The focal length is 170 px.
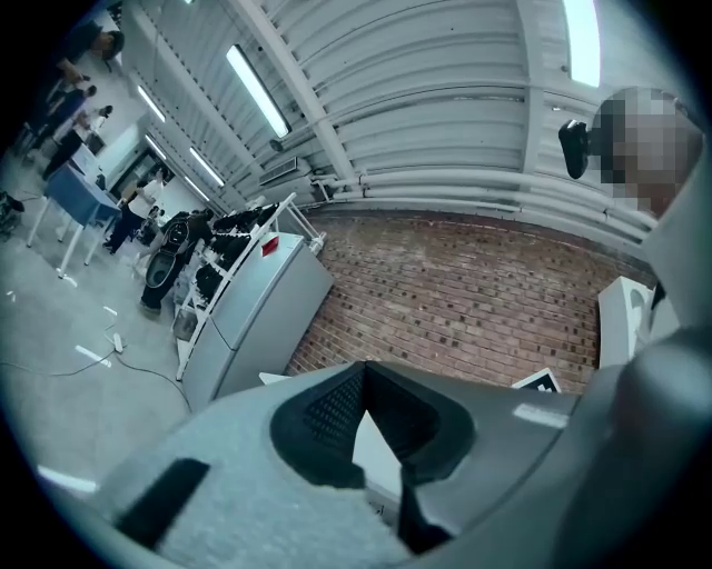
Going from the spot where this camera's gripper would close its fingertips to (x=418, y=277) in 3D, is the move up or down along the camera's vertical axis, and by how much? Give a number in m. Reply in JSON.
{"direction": "up", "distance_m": 0.077}

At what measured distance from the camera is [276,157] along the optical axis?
2.287m

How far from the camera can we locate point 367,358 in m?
1.125

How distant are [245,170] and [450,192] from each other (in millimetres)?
3998

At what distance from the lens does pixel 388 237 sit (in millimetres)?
1653

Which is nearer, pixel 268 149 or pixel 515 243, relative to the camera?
pixel 515 243

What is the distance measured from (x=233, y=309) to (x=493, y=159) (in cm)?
253.3

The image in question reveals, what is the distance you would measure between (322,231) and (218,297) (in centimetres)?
145.5

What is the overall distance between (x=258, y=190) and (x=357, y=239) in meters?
3.295

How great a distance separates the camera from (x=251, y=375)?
97.2cm

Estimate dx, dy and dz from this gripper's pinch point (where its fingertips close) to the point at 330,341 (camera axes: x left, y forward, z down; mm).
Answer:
(261, 1189, 446)

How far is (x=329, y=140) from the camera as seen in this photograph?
5.155ft

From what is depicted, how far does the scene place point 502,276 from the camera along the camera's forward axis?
1034mm

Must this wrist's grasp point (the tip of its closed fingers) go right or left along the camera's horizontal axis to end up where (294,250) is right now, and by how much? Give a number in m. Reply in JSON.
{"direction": "left", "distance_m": 0.463}

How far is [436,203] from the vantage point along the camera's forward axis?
1534 mm

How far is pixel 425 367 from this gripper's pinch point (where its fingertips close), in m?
1.062

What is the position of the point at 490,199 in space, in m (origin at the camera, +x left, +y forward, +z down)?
(-1.118, 1.176, -0.710)

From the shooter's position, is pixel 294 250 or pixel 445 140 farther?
pixel 445 140

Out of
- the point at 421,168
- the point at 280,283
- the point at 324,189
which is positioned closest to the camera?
the point at 280,283

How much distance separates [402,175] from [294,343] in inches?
70.19

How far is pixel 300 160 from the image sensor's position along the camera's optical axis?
1967mm

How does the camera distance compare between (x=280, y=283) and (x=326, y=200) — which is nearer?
(x=280, y=283)

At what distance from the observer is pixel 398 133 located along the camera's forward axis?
54.46 inches

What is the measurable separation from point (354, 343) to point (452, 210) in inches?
61.36

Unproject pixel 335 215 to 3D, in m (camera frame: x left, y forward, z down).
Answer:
(0.380, 2.272, -0.928)

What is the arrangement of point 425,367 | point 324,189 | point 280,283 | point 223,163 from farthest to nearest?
point 223,163
point 324,189
point 280,283
point 425,367

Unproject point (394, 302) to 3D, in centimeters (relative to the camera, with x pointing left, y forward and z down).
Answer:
(-24.8, 127.4, 17.5)
